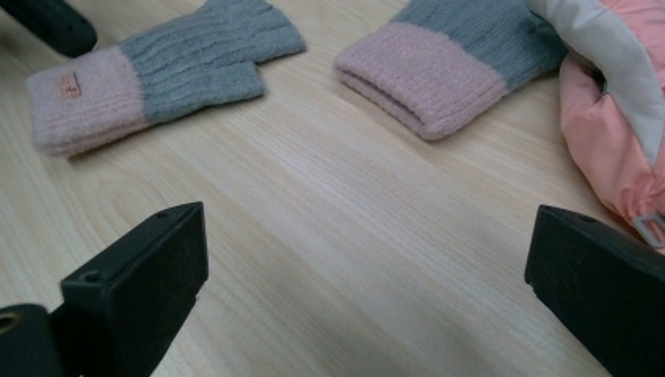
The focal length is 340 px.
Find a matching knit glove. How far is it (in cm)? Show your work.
Location: (181, 68)
Opposite edges: (31, 112), (295, 28)
Apparent size = √((295 - 31)² + (112 - 28)²) = 277 px
Physical size ≈ 15.6 cm
Depth = focal length × physical size / apparent size = 340 × 15.6 / 277 = 19.1 cm
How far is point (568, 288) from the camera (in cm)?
7.5
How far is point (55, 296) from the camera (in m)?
0.142
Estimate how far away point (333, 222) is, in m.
0.149
